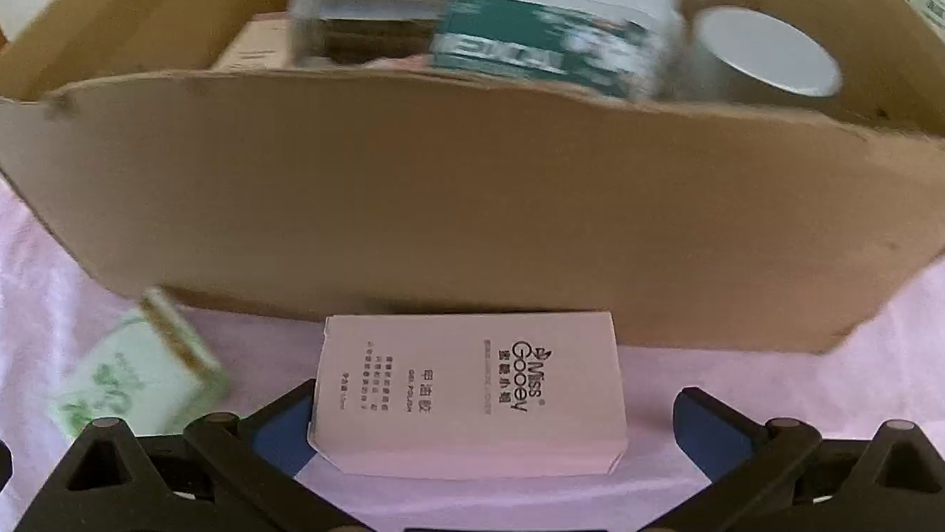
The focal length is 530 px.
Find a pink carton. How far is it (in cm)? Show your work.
Pixel: (439, 395)
Opposite edges: (315, 398), (622, 394)
Apparent size = √((622 - 315)² + (398 - 394)²) = 307 px
Actual size ≈ 7.0 cm
Depth = focal length · actual size / apparent size = 530 · 7.0 / 307 = 12.1 cm
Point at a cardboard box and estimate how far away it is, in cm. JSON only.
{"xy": [353, 191], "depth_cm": 10.0}
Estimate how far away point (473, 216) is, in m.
0.104
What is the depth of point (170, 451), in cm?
7.4
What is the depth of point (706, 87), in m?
0.112
